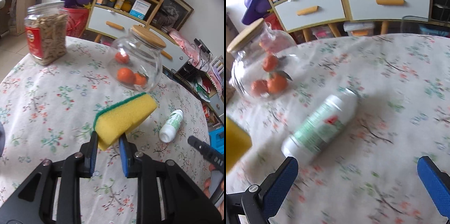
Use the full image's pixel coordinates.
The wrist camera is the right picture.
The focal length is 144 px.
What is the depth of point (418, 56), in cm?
22.5
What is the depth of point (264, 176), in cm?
16.3
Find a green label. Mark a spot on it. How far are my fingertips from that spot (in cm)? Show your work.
Where the fingertips would meet: at (359, 156), depth ≈ 12.9 cm
Green label: at (321, 126), depth ≈ 15.3 cm
Ahead = object depth - fingertip depth = 15.3 - 12.9 = 2.4 cm
Right of the fingertips ≈ -4.1 cm
Down from the fingertips ≈ -2.6 cm
Straight-line distance = sqrt(ahead^2 + right^2 + down^2) = sqrt(2.4^2 + (-4.1)^2 + (-2.6)^2) = 5.4 cm
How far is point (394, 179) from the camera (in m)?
0.145
